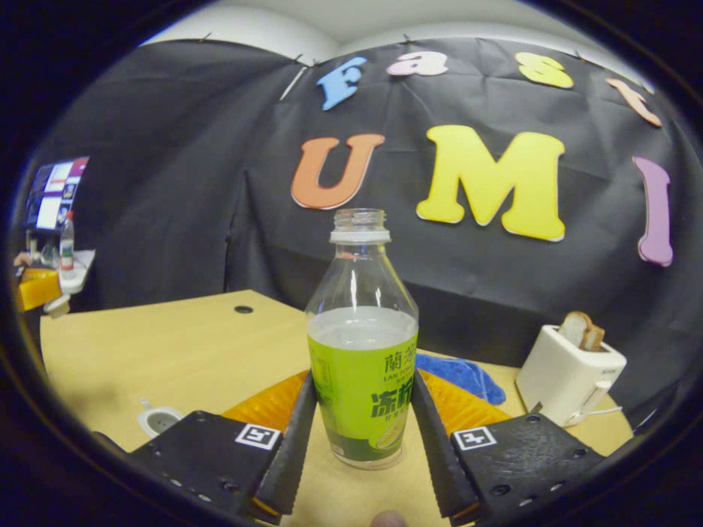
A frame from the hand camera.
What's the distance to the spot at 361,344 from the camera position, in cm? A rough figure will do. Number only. 10
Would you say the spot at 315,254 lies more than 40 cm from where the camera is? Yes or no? Yes
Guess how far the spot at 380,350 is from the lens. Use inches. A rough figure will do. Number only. 4
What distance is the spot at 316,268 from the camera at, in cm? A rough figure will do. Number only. 74
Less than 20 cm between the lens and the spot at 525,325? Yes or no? No
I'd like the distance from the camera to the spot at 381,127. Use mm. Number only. 665
